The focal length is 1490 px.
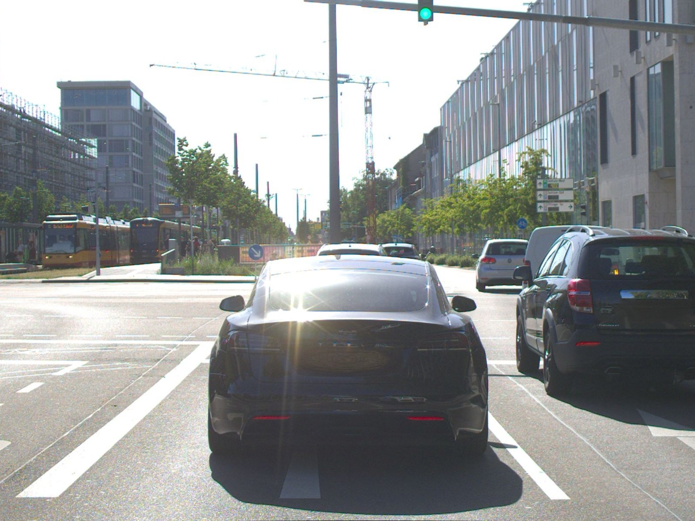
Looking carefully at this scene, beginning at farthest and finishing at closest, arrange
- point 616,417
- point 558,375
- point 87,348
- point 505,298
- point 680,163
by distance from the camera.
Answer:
point 680,163 > point 505,298 > point 87,348 > point 558,375 > point 616,417

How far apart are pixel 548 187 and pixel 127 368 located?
5521 centimetres

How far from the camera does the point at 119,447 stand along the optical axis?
11.2 meters

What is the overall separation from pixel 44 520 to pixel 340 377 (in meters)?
2.11

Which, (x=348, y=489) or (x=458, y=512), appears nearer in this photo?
(x=458, y=512)

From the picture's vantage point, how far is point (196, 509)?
858 centimetres

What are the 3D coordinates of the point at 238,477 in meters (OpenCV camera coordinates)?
(-0.72, 1.42, 9.84)

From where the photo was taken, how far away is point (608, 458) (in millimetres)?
10919

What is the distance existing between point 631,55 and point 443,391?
212 feet

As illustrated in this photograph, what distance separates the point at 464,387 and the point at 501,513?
119 centimetres

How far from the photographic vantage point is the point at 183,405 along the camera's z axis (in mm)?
14039

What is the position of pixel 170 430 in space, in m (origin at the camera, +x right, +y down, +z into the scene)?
(-1.43, 1.38, 12.11)

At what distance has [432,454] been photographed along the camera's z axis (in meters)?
9.83

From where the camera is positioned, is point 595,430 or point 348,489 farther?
point 595,430

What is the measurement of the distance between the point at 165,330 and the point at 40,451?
13413mm

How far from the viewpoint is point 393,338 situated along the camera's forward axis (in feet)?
31.3

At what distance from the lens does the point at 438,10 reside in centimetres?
2543

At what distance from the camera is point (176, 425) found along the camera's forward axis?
495 inches

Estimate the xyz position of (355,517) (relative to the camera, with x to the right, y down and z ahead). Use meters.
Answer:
(0.05, 1.44, 8.40)

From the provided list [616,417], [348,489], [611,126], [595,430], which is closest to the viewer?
[348,489]

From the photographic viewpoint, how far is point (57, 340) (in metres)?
22.0

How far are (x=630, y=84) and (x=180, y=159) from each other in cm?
2227

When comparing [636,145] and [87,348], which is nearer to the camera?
[87,348]
